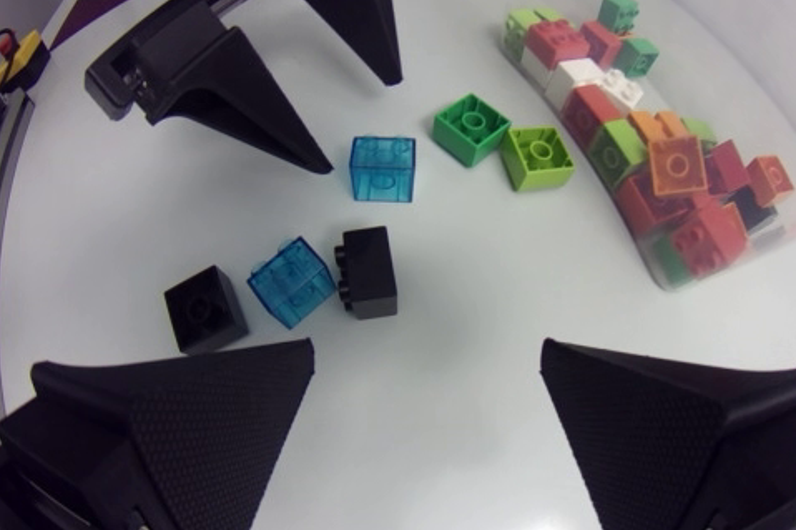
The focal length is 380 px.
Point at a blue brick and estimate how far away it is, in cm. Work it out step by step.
Pixel: (384, 168)
Opposite edges: (349, 169), (414, 169)
Apparent span = 414 − 349 = 65 px
True span ≈ 3.1 cm
Distance = focal length × true span / apparent span = 380 × 3.1 / 65 = 18.1 cm
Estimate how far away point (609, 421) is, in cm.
6.5
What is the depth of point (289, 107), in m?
0.127
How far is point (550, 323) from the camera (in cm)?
18.3
